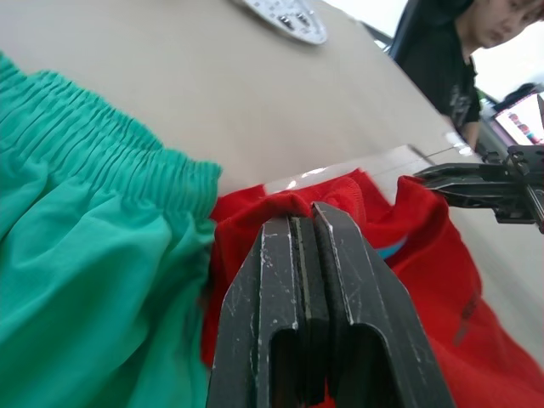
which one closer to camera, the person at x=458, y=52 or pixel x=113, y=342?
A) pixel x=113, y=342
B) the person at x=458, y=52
A)
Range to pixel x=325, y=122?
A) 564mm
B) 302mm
B)
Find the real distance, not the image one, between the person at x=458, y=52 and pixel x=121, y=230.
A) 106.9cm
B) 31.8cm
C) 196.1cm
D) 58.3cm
A)
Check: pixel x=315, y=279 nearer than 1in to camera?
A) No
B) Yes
A)
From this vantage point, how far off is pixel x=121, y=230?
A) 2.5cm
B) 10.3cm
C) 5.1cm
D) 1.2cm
B)
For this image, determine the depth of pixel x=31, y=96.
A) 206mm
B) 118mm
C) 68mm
B)
